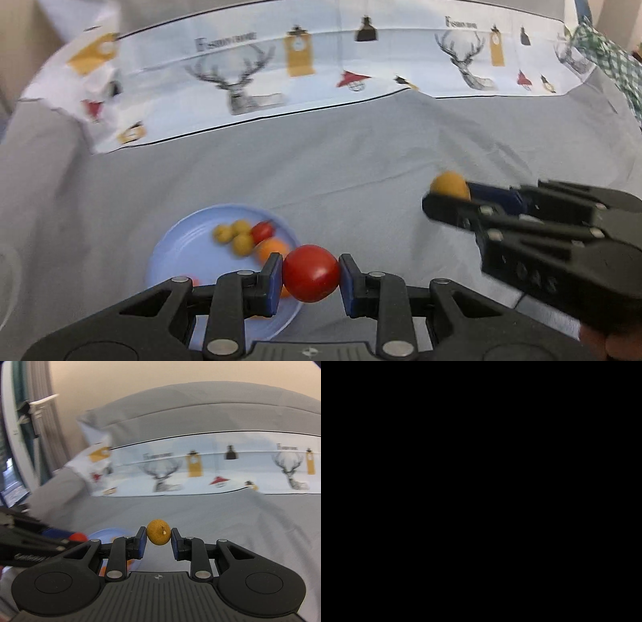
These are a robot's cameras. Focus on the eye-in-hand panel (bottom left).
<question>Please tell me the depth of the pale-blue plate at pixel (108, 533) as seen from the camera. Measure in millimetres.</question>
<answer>428</answer>
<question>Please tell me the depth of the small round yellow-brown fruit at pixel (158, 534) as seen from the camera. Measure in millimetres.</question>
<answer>122</answer>
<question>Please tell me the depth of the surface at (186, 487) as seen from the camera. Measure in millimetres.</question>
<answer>597</answer>
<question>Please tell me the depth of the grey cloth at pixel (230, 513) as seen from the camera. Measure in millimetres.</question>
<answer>425</answer>
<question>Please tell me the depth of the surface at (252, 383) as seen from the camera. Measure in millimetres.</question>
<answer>419</answer>
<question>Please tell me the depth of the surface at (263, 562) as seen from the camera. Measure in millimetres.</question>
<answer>56</answer>
